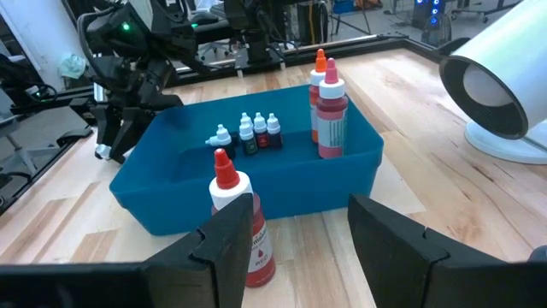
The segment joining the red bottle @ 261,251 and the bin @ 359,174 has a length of 11cm.
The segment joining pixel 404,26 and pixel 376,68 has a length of 320cm.
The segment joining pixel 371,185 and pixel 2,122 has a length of 70cm.
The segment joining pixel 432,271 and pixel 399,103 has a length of 45cm.
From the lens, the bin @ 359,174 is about 25cm away.
